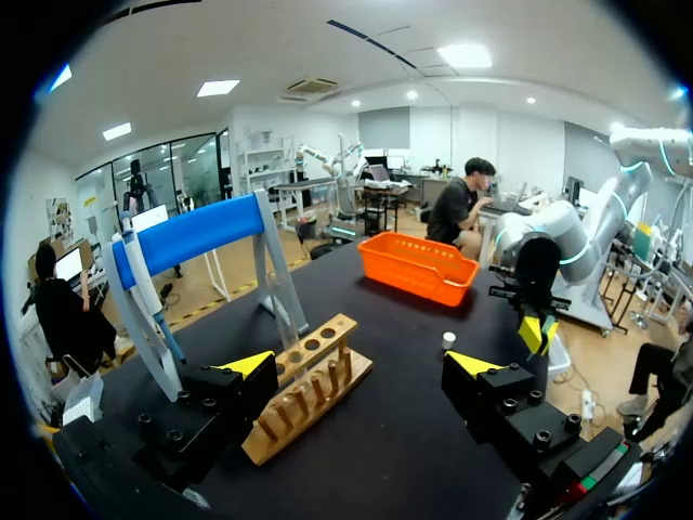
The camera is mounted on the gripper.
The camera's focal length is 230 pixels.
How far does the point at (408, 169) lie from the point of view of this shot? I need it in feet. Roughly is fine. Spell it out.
Eighteen feet.
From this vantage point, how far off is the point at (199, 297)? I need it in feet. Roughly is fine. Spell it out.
Six feet.
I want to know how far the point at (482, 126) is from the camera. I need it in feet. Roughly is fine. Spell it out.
Twelve feet.
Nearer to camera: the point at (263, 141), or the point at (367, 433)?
The point at (367, 433).
